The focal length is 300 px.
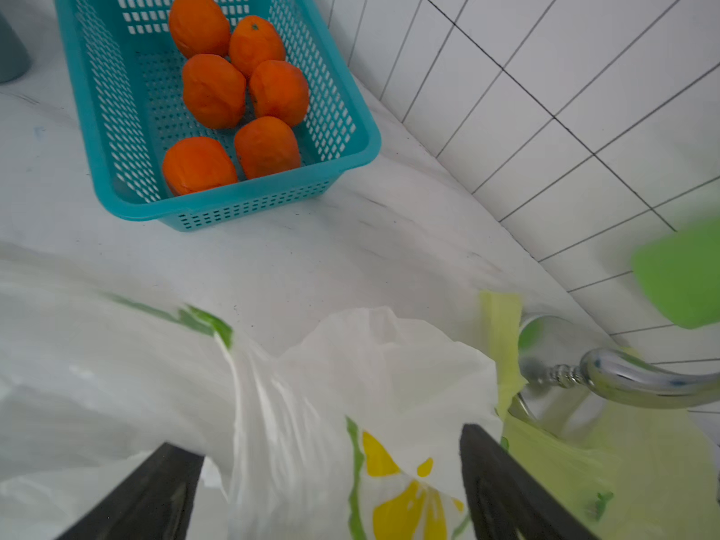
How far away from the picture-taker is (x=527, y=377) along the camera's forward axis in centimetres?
37.4

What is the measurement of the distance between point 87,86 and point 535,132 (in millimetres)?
469

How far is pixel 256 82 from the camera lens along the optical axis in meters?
0.35

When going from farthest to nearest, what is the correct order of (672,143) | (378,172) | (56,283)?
1. (378,172)
2. (672,143)
3. (56,283)

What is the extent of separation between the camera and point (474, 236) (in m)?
0.44

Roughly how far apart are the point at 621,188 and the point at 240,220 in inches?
16.84

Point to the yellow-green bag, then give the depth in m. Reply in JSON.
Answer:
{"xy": [640, 467], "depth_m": 0.394}

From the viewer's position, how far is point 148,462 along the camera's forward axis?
2.80 inches

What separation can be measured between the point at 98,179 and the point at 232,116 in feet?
0.59

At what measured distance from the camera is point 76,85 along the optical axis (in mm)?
242

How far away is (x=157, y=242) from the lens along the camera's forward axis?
1.046ft

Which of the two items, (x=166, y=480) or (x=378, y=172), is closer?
(x=166, y=480)

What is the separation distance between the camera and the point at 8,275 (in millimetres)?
268

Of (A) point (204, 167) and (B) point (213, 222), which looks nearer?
(A) point (204, 167)

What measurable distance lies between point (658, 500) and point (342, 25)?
710 mm

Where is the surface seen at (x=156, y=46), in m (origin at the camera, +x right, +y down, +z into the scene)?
(-0.284, -0.291, 0.393)

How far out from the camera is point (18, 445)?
230 millimetres

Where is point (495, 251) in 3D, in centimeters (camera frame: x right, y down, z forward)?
(18.5, -2.4, 43.9)

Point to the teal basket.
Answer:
(238, 213)
